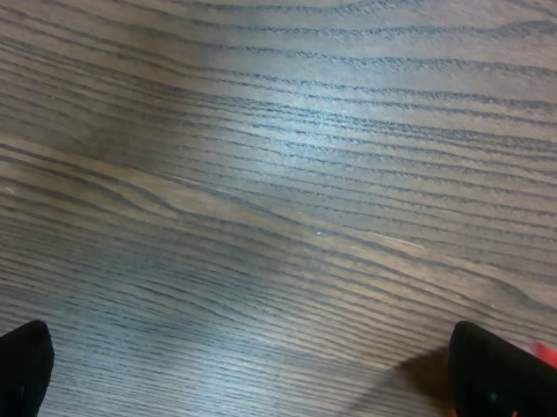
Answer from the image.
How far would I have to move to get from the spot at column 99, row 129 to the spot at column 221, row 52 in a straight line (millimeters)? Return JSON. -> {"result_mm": 64}
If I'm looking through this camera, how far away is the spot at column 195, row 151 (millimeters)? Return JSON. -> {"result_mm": 172}
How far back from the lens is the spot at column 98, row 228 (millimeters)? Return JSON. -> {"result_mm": 171}
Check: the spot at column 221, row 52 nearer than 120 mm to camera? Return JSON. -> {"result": false}
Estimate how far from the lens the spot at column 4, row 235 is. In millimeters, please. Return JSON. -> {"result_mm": 164}
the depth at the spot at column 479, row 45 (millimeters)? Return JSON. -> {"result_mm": 184}
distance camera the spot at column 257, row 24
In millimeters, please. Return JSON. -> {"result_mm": 165}
